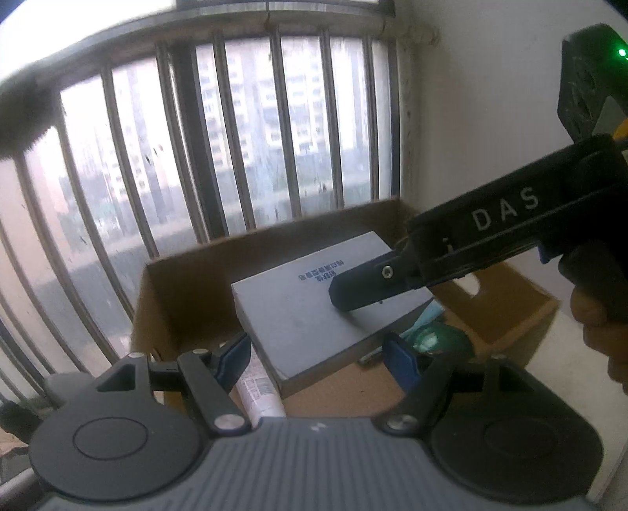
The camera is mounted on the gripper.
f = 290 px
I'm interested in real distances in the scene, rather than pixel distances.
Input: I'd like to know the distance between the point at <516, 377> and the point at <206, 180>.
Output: approx. 75.4 cm
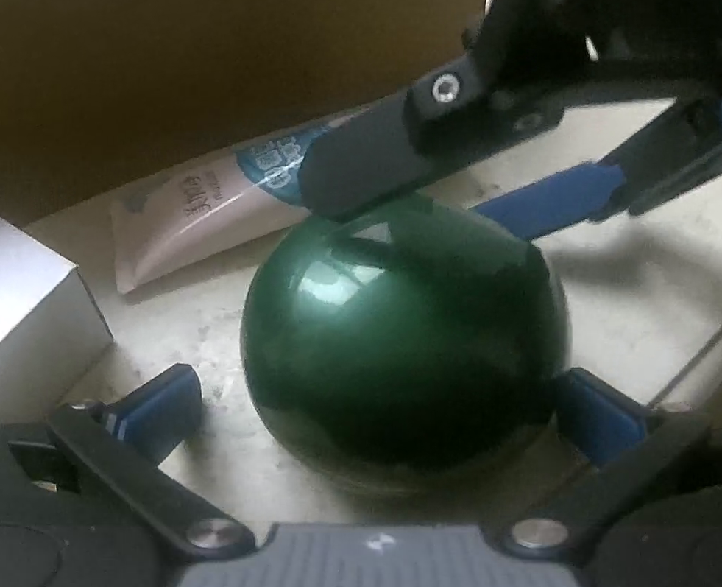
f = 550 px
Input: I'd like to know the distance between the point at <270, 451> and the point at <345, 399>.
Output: approx. 5.4 cm
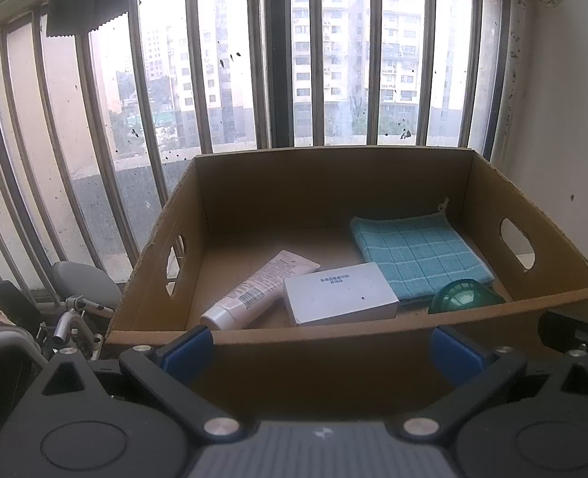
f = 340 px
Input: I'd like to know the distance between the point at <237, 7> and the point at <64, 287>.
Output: approx. 82.1 cm
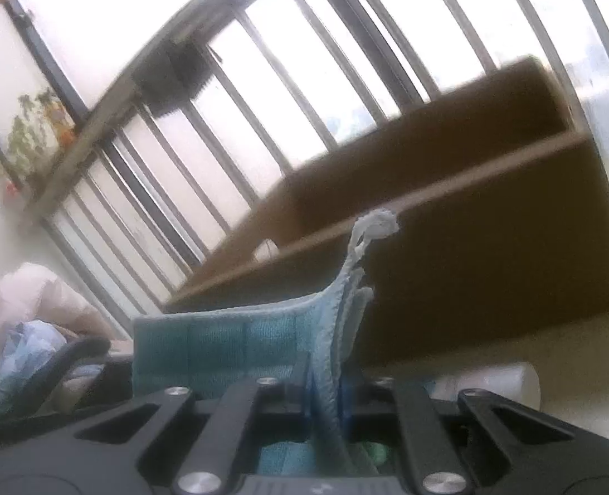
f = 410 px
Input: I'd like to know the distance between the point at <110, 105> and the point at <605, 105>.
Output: approx. 125.2 cm
